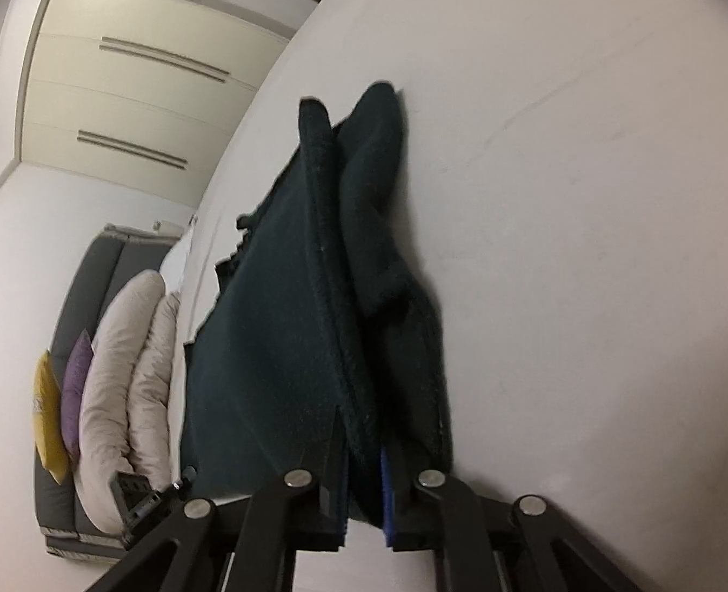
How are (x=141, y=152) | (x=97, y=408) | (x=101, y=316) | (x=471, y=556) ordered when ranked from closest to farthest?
(x=471, y=556) < (x=97, y=408) < (x=101, y=316) < (x=141, y=152)

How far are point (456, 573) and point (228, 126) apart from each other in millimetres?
2691

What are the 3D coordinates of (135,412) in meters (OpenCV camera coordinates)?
(-0.679, 0.329, 0.769)

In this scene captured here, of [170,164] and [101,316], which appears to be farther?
[170,164]

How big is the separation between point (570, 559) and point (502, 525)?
19 millimetres

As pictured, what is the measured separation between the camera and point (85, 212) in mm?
1849

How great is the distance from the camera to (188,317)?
2.740ft

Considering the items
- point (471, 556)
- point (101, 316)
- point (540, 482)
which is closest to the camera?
point (471, 556)

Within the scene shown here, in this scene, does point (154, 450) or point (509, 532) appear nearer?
point (509, 532)

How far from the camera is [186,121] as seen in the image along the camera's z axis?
1982mm

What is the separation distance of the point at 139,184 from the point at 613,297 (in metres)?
3.07

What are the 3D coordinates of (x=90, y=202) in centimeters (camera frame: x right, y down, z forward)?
(-217.3, -81.8, 191.8)

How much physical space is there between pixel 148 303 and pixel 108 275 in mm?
1037

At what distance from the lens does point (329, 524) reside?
0.202 feet

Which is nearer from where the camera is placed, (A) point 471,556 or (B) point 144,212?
(A) point 471,556

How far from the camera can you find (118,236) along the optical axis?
1.82 m

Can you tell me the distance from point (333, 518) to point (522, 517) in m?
0.04

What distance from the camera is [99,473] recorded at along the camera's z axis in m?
0.58

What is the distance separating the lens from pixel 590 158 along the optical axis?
8.6 centimetres

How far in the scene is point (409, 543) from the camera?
2.29 inches

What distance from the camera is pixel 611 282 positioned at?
7.4 centimetres

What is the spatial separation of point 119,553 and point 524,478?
1.72m

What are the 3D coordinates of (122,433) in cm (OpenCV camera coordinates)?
(-69.5, 37.5, 70.5)
